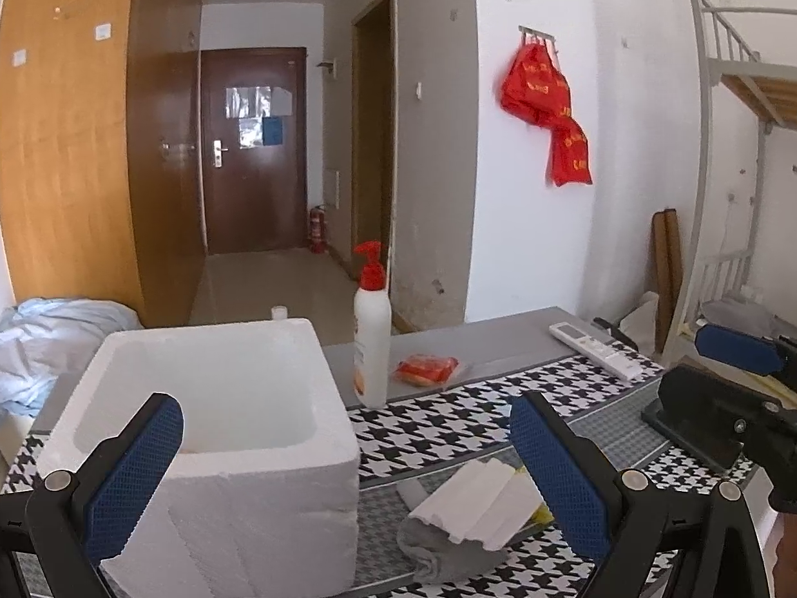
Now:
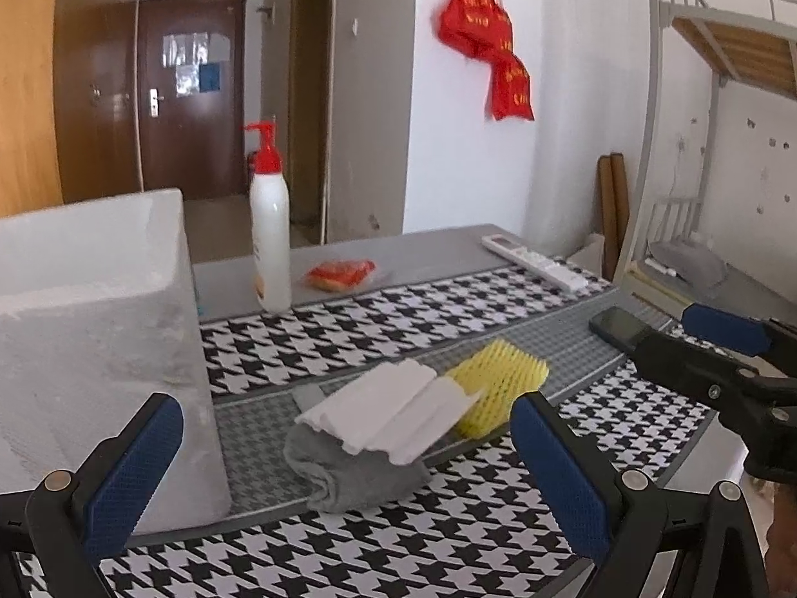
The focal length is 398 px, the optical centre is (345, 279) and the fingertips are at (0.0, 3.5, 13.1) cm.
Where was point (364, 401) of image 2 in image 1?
[462, 499]
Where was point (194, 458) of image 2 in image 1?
[343, 554]
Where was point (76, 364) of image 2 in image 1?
[274, 506]
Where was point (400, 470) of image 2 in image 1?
[490, 554]
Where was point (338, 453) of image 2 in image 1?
[442, 541]
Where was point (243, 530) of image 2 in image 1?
out of view
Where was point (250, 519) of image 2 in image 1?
[367, 590]
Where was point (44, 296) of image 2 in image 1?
[249, 460]
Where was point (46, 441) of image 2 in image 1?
[226, 553]
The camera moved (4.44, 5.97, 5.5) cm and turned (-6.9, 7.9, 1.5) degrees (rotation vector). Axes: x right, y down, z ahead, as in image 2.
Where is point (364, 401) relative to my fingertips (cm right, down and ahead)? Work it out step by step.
Match in image 1: (462, 499)
Lens distortion: too large to triangulate
Estimated depth ≈ 23.9 cm
Right of the camera ≈ 1.2 cm
Down from the camera ≈ 7.6 cm
From the fingertips = (right, down, depth) - fingertips = (1.2, 7.6, 23.9) - (0.0, 3.5, 13.1) = (1.2, 4.1, 10.8) cm
Would closing now pinch that exact spot? no
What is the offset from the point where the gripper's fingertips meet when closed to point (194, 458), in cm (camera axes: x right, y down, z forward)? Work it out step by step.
Match in image 1: (343, 554)
Lens distortion: too large to triangulate
Estimated depth ≈ 16.2 cm
Right of the camera ≈ -7.0 cm
Down from the camera ≈ 8.3 cm
From the fingertips = (right, down, depth) - fingertips = (-7.0, 8.3, 16.2) - (0.0, 3.5, 13.1) = (-7.0, 4.8, 3.1) cm
Would closing now pinch that exact spot? no
